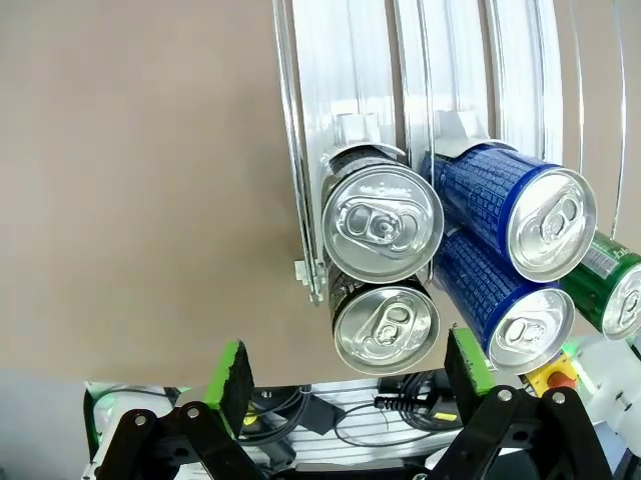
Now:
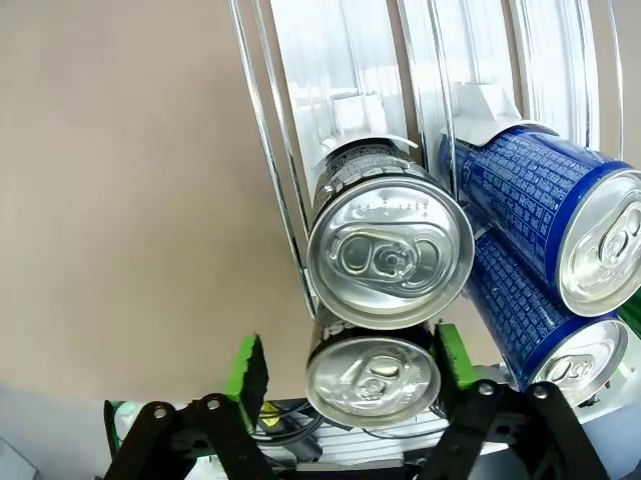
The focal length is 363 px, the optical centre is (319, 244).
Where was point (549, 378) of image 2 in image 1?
[507, 337]
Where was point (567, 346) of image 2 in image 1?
[520, 308]
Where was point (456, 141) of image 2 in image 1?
[435, 155]
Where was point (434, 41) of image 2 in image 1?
[424, 74]
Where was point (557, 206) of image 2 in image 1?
[506, 193]
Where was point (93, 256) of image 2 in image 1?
[107, 236]
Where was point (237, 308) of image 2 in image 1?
[236, 293]
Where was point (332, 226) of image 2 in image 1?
[340, 199]
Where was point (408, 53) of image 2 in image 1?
[402, 85]
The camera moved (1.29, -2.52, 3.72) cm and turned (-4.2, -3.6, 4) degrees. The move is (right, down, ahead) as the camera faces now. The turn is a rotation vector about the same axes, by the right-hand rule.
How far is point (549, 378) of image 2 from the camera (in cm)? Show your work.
Match in image 1: (507, 337)
Lens distortion: too large to triangulate
Depth by eye ≈ 11.3 cm
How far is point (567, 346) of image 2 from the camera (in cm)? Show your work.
Match in image 1: (520, 308)
Lens distortion: too large to triangulate
Depth by eye ≈ 10.5 cm
